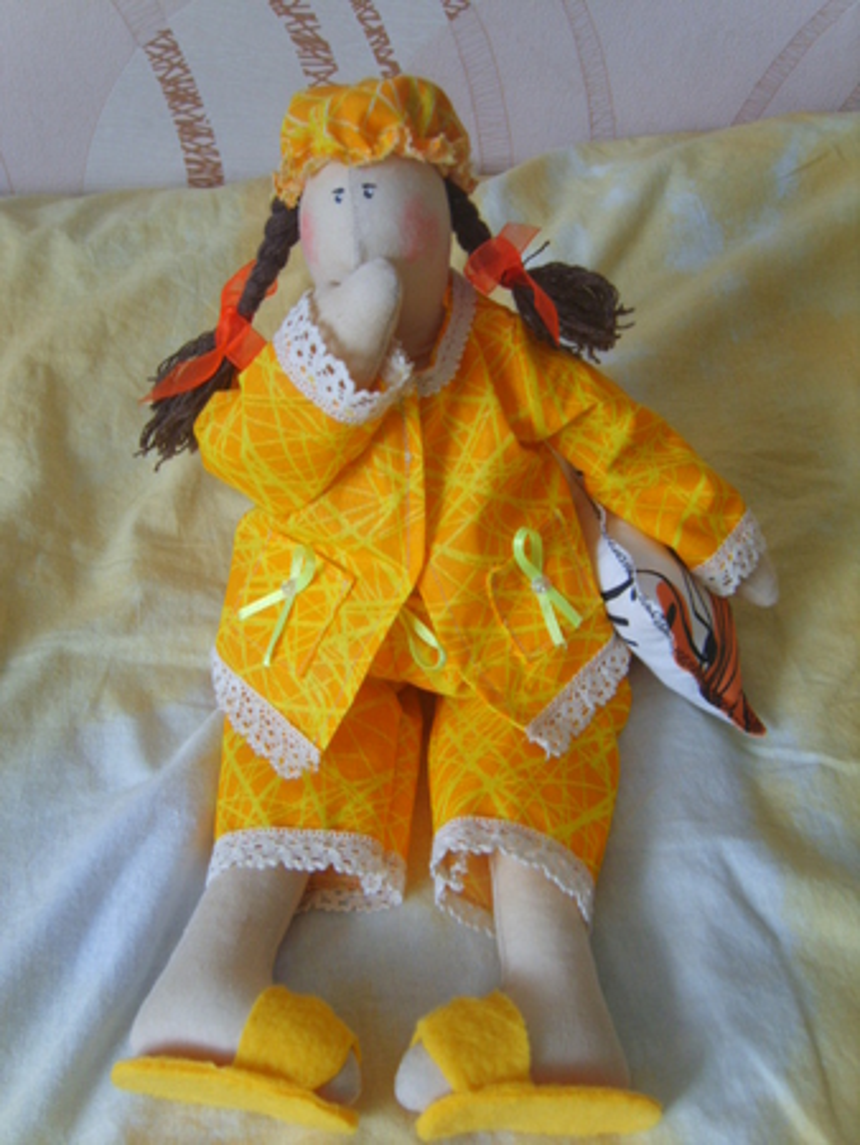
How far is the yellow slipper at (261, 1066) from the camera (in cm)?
47.5
